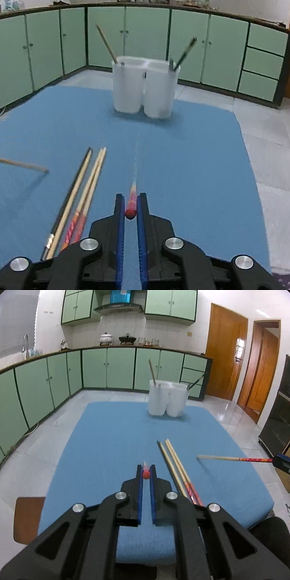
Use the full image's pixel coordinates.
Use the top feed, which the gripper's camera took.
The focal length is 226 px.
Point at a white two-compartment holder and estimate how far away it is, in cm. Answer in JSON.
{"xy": [147, 87], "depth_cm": 50.0}
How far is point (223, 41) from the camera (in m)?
1.773
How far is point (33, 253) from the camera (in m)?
0.242
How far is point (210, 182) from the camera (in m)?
0.363
